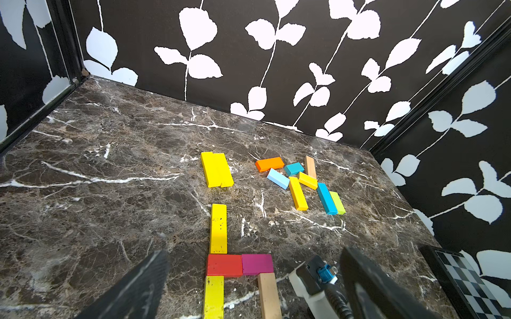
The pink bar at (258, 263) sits 0.323 meters from the camera.
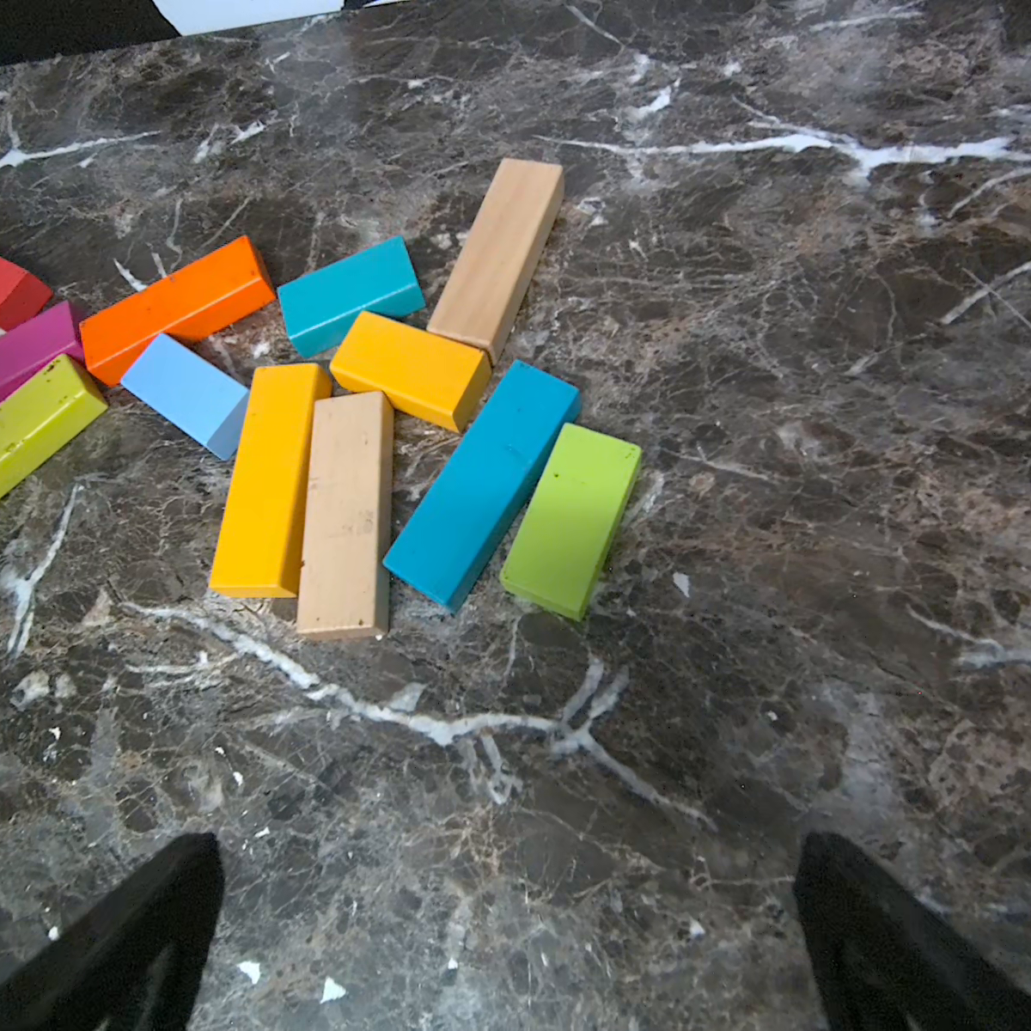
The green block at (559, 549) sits 0.197 meters from the camera.
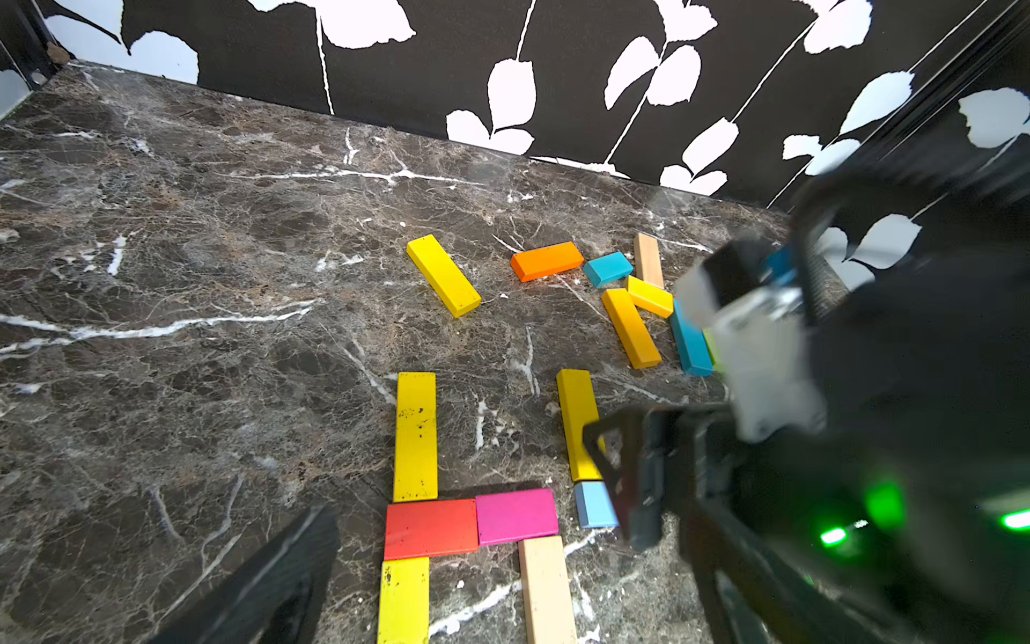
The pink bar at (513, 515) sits 0.258 meters from the camera.
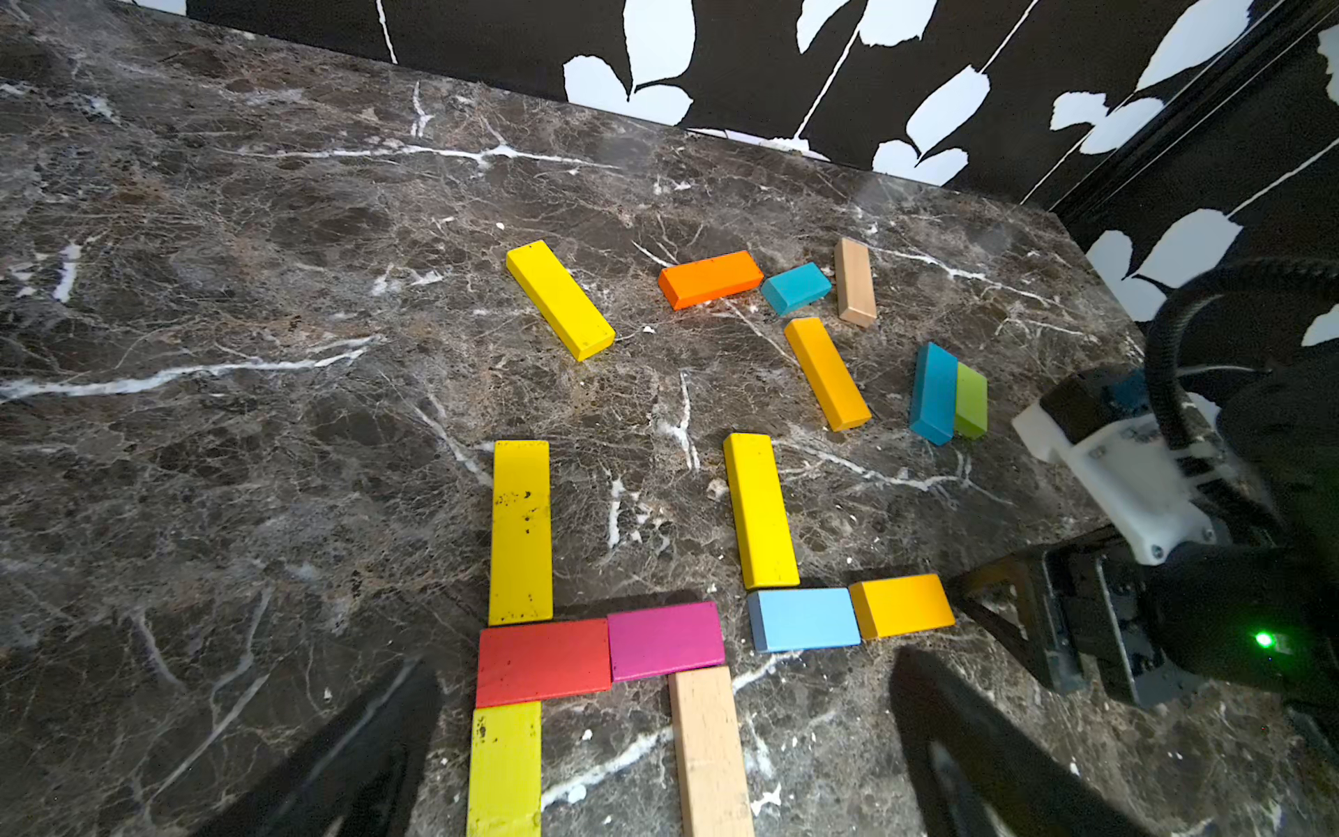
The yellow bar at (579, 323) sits 0.316 meters from the camera.
